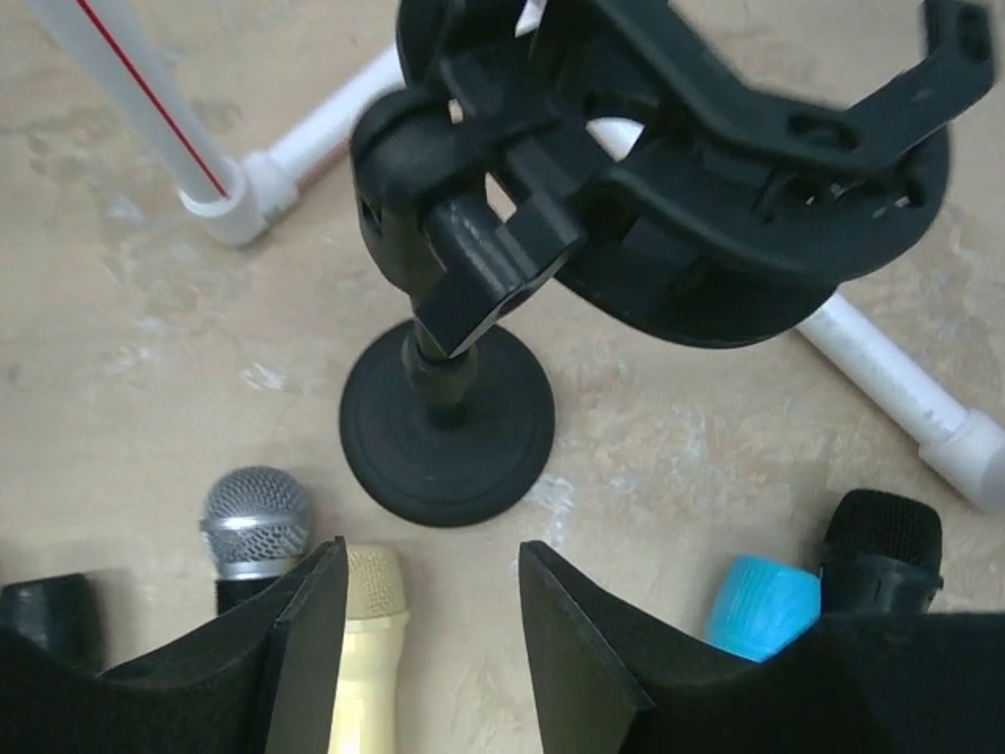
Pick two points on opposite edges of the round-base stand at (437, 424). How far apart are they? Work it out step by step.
Actual size ~ 10.7 cm
Edge pixels: (340, 418), (553, 433)
Size in pixels = sqrt((553 - 340)**2 + (433 - 418)**2) = 214 px
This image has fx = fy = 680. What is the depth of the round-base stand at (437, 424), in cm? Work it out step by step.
Distance = focal length * actual size / size in pixels = 680 * 10.7 / 214 = 34.0 cm
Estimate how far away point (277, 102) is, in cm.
39.7
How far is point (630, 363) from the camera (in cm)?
35.6
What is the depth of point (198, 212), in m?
0.332
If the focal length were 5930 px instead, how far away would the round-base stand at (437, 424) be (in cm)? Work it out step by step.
Distance = focal length * actual size / size in pixels = 5930 * 10.7 / 214 = 296.5 cm
